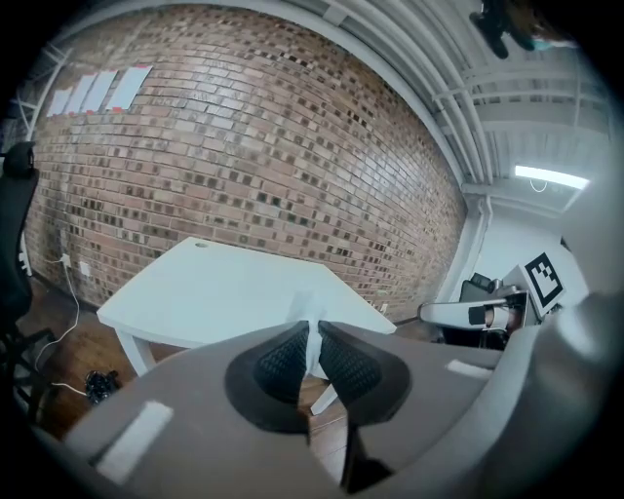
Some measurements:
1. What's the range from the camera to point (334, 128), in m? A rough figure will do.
0.73 m.
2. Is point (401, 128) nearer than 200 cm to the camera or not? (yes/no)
Yes.
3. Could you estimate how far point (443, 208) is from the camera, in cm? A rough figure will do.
152 cm.
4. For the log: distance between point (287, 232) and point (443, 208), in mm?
2038 mm.
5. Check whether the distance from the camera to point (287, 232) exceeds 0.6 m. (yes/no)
Yes.
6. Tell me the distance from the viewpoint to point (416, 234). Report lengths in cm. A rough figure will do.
136 cm.
